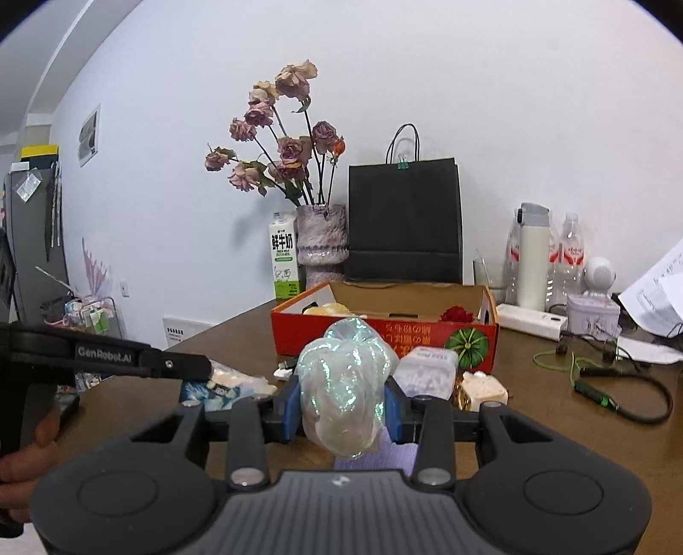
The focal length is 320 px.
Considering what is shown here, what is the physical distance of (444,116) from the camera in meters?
0.639

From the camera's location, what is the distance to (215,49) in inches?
32.69

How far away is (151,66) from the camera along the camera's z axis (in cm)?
97.9

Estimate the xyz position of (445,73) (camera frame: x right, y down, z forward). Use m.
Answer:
(0.253, -0.577, 0.596)

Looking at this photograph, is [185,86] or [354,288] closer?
[354,288]

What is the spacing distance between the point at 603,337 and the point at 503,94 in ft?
1.911

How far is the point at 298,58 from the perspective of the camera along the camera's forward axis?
73.3 cm

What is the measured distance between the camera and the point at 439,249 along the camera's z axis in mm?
638

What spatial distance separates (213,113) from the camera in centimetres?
91.0

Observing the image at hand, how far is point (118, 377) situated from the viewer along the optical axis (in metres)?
0.422

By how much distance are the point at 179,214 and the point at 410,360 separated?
1.121 metres

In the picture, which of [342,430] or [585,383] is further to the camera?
[585,383]

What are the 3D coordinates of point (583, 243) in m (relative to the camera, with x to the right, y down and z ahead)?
(0.546, -0.146, 0.560)

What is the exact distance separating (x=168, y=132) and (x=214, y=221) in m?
0.497

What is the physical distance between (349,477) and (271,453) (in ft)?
0.826

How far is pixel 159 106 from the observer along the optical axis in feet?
3.328

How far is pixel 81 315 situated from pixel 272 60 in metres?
1.534

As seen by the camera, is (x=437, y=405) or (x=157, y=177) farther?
(x=157, y=177)

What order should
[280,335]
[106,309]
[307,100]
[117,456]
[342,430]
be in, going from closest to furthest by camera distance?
1. [117,456]
2. [342,430]
3. [280,335]
4. [307,100]
5. [106,309]

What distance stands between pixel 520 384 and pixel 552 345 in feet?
0.505

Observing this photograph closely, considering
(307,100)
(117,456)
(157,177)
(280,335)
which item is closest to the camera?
(117,456)

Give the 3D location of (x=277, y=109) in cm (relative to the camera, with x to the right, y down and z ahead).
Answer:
(-19.7, -59.4, 80.8)

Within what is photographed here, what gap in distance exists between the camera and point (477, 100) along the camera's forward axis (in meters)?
0.590
